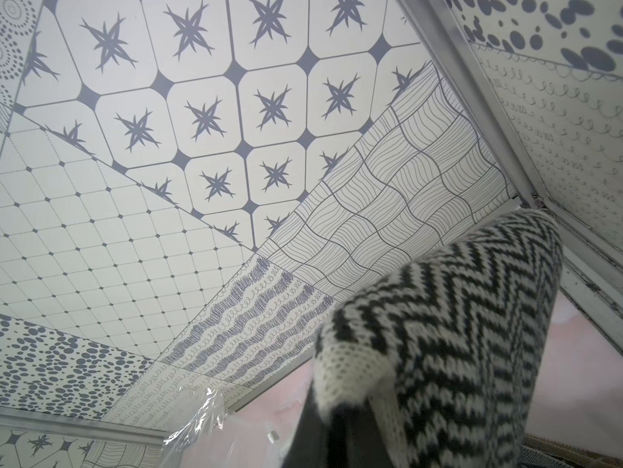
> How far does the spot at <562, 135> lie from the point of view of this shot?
The depth of the spot at <562, 135> is 237 millimeters.
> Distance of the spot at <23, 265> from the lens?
From the viewpoint of this photo, the spot at <23, 265> is 474 millimeters away.
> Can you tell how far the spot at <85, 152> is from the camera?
The range from the camera to the spot at <85, 152> is 366 millimeters.
